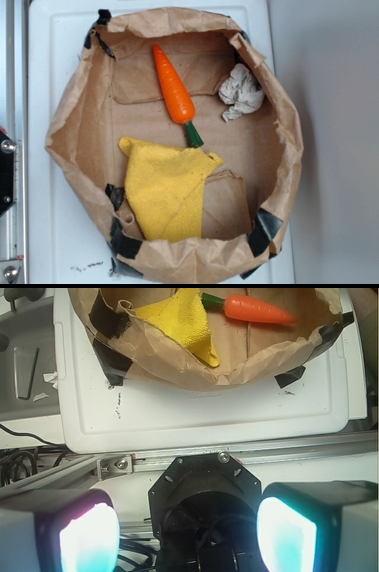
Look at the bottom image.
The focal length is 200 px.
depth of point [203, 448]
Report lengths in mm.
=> Looks like 288mm.
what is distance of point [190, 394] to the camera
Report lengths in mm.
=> Its depth is about 288mm.
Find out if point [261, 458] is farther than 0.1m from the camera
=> Yes
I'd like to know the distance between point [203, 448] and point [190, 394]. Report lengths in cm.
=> I'd say 8.2cm.
